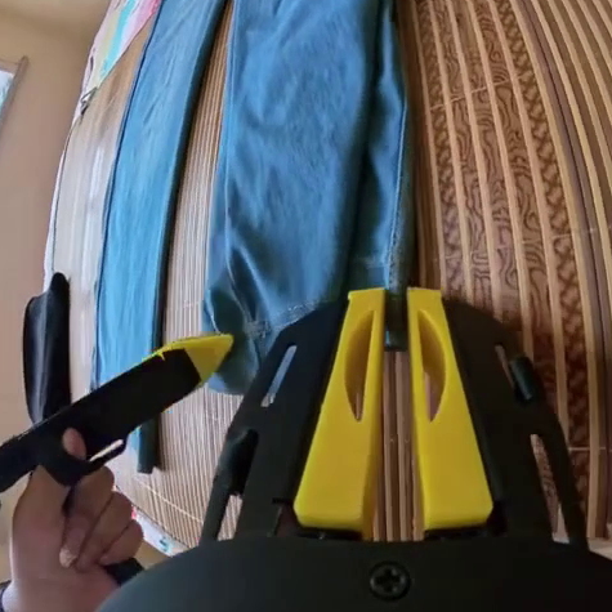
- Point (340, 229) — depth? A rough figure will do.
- 7 in
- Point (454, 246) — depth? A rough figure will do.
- 6 in
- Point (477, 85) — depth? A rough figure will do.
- 6 in
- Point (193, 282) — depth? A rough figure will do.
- 12 in
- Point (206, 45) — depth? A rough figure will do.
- 13 in
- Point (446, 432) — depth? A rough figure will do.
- 3 in
